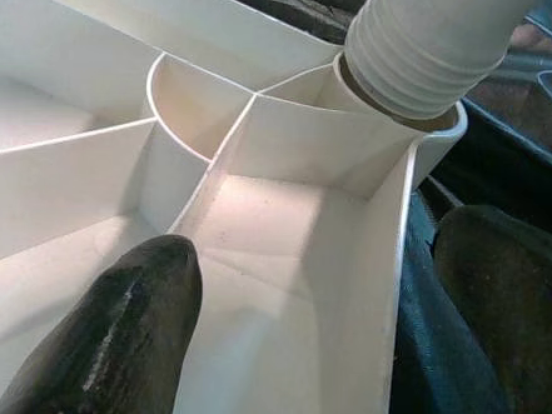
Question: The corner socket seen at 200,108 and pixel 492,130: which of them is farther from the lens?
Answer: pixel 492,130

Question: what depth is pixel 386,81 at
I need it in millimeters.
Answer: 169 mm

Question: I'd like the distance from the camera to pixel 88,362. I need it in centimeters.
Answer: 6.2 cm

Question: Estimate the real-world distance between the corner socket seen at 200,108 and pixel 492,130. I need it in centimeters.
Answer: 14.8 cm

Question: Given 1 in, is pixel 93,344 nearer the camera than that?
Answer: nope

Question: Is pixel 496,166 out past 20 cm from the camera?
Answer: yep

